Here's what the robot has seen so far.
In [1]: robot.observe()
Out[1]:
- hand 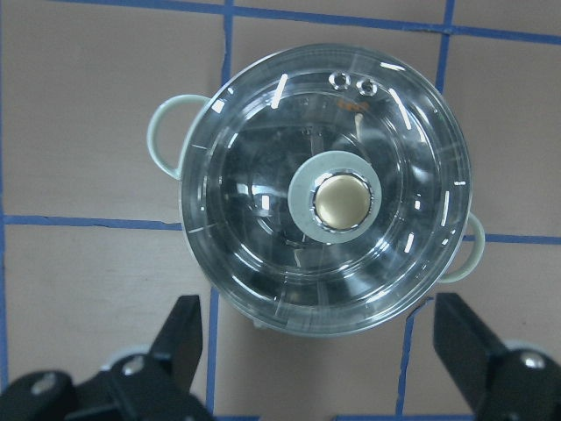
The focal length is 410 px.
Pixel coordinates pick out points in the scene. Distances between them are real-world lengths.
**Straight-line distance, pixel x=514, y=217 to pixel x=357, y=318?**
~27.8 centimetres

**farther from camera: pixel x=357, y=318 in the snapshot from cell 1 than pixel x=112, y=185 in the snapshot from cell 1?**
nope

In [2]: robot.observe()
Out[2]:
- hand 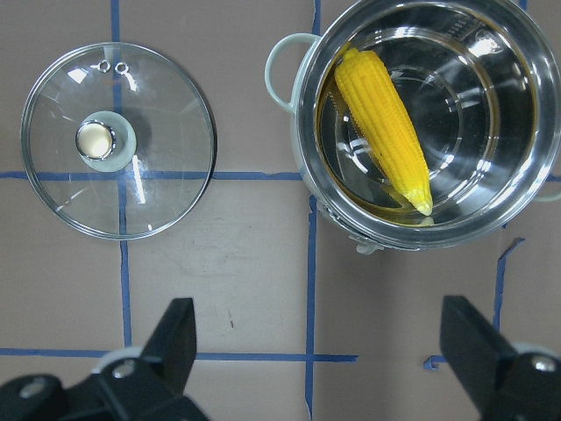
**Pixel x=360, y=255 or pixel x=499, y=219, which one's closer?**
Pixel x=499, y=219 is closer to the camera.

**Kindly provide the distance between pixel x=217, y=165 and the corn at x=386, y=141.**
Approximately 20.9 centimetres.

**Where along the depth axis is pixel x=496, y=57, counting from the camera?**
Close to 39.1 centimetres.

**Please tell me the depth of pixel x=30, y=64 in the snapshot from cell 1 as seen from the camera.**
It's roughly 42.9 centimetres from the lens.

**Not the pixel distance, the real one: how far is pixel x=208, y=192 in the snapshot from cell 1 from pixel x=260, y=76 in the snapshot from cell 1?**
Somewhere around 10.1 centimetres.

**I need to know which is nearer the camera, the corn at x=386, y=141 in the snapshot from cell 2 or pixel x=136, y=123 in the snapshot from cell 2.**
I'd say the corn at x=386, y=141 in the snapshot from cell 2.

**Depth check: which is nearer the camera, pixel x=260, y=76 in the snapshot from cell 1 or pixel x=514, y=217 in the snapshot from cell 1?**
Pixel x=260, y=76 in the snapshot from cell 1, I think.

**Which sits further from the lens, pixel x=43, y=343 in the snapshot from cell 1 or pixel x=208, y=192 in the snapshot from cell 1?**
Pixel x=43, y=343 in the snapshot from cell 1 sits farther back.

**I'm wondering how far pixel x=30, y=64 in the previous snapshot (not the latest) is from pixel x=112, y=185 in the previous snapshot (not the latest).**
Somewhere around 15.0 centimetres.

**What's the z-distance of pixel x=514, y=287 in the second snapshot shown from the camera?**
Roughly 52.1 centimetres.

